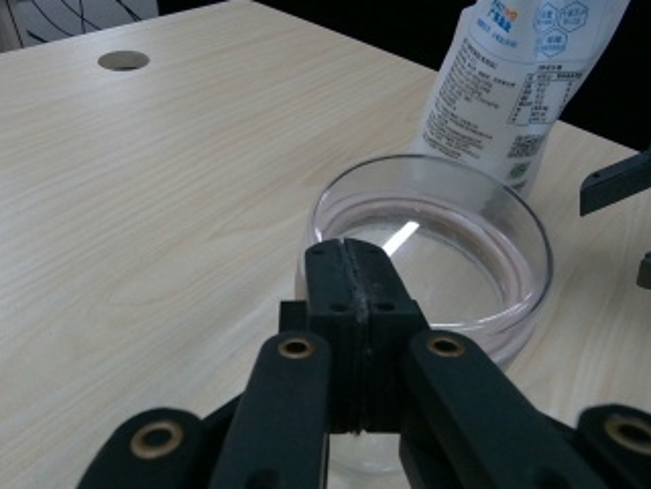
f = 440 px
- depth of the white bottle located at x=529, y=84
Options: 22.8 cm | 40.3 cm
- 22.8 cm
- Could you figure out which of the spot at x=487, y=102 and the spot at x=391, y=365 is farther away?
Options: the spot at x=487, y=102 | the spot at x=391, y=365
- the spot at x=487, y=102
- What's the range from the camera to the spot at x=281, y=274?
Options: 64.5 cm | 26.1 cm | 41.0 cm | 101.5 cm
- 26.1 cm
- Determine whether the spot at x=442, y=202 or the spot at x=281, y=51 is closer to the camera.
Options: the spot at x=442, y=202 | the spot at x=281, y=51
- the spot at x=442, y=202
